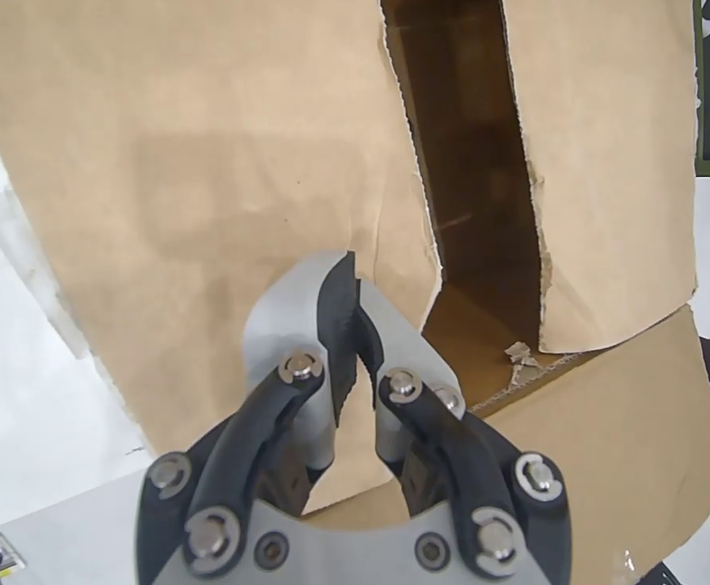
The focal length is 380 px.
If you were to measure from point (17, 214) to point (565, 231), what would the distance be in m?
0.325

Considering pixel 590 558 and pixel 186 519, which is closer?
pixel 186 519

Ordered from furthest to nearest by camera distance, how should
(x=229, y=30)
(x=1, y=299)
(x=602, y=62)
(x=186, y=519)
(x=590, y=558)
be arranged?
(x=1, y=299) > (x=590, y=558) > (x=602, y=62) > (x=229, y=30) > (x=186, y=519)

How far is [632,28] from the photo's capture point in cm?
16.3

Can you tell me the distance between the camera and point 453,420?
0.083m

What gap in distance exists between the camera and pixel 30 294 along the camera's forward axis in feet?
0.805

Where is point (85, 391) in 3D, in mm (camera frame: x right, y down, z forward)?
(-198, 73, 272)

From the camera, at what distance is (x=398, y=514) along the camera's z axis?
18.0 centimetres

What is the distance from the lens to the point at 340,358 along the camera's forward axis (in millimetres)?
112

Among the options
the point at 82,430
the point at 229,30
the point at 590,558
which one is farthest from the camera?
the point at 82,430

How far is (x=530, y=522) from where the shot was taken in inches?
2.55

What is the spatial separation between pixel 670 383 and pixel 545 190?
152 millimetres

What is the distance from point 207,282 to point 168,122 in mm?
53

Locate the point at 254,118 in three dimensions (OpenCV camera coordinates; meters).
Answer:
(-0.034, -0.059, 0.125)

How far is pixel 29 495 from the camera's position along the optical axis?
274mm

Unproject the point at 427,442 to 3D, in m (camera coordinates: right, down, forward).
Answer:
(0.015, 0.032, 0.080)

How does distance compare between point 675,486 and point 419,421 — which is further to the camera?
point 675,486

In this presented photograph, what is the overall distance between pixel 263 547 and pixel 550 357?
208 millimetres

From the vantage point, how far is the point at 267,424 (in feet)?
0.260

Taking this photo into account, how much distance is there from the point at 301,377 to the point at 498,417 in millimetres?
145

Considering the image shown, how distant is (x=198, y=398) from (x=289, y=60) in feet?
0.407

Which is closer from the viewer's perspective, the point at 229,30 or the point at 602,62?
the point at 229,30

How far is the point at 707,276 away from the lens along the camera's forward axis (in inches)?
59.97
